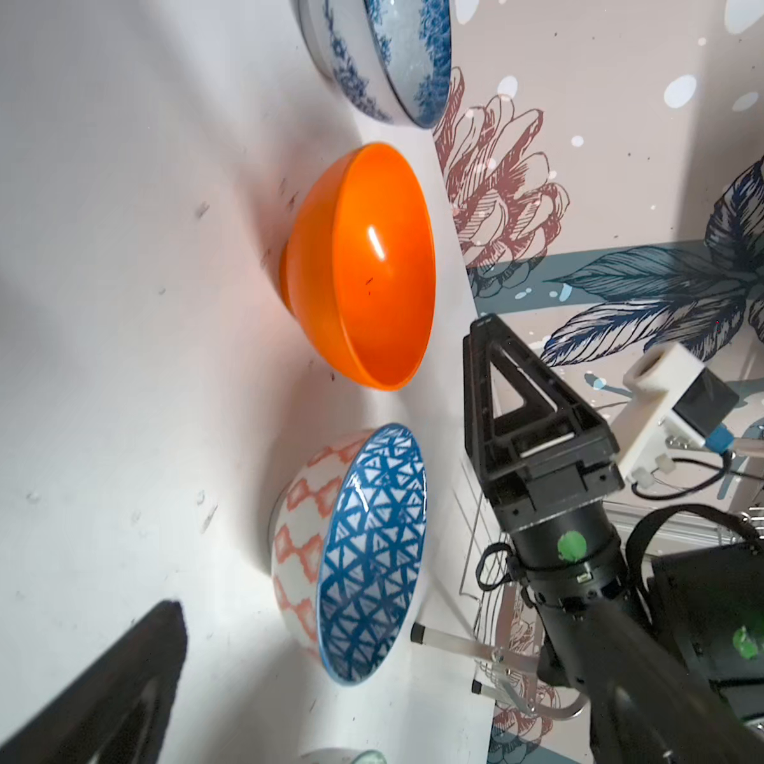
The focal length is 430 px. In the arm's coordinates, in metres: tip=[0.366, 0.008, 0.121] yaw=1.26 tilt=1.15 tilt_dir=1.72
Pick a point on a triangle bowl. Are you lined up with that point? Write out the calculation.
Triangle bowl: at (370, 552)
Where the gripper would land if lowered straight down: (76, 529)
Error right in the image ≈ 0.150 m
Error up in the image ≈ -0.062 m
Image right, in the arm's axes = (cos(yaw), sin(yaw)) = (cos(1.26), sin(1.26)) = (0.306, 0.952)
Image up, in the arm's axes = (-sin(yaw), cos(yaw)) = (-0.952, 0.306)
Move = error right × image right + error up × image up = 0.150 × (0.306, 0.952) + (-0.062) × (-0.952, 0.306) = (0.105, 0.124) m
New position = tip + move = (0.366, 0.008) + (0.105, 0.124) = (0.471, 0.132) m
Length of the move = √(0.105² + 0.124²) = 0.162 m
Lined up (within 0.02 m)? 0.162 ≥ 0.02, so no
